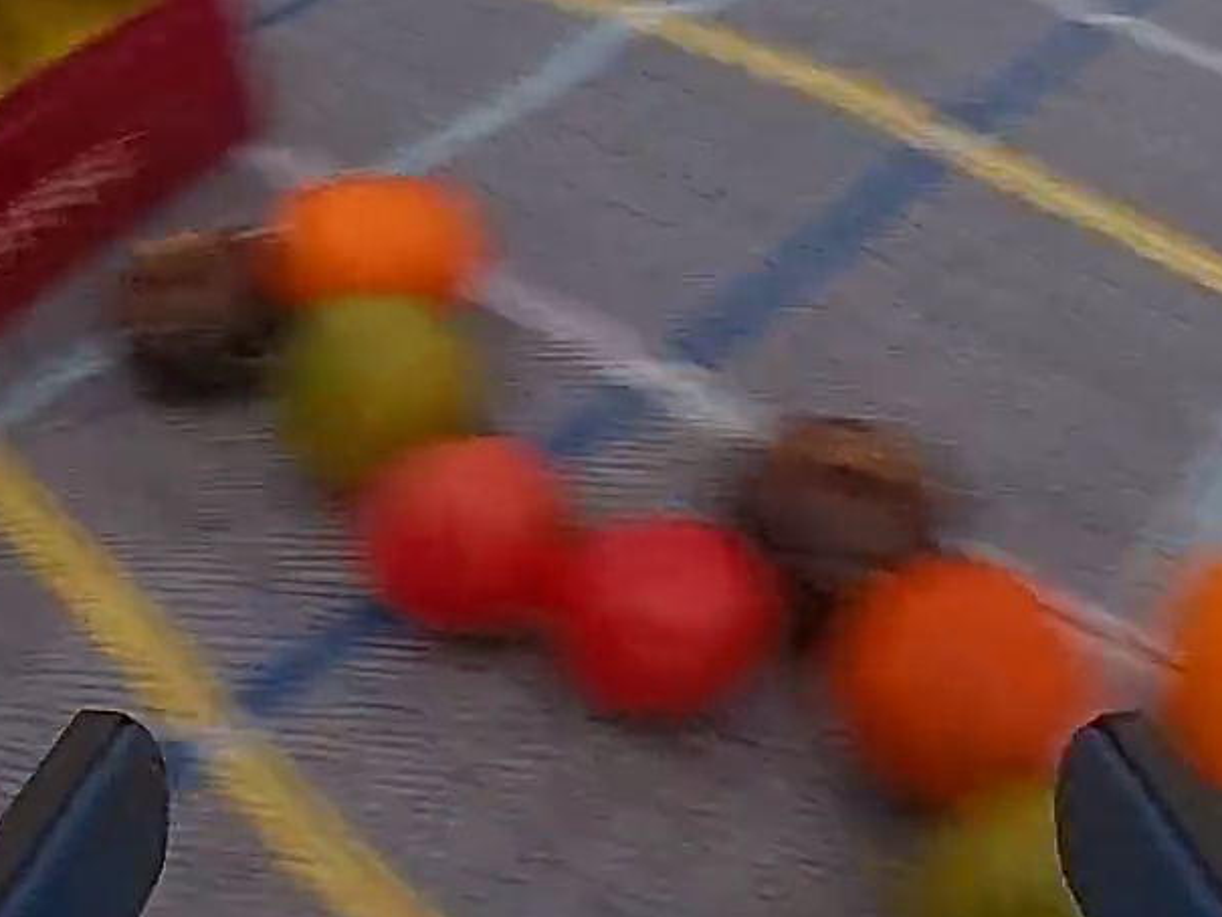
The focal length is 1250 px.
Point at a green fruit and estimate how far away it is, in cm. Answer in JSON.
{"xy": [376, 374], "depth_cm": 20.4}
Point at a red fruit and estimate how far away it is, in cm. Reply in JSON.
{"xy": [669, 613], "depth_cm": 17.4}
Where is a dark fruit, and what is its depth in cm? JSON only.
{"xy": [196, 312], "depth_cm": 23.6}
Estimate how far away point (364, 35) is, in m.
0.361
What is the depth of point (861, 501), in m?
0.189
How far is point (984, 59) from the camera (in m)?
0.336
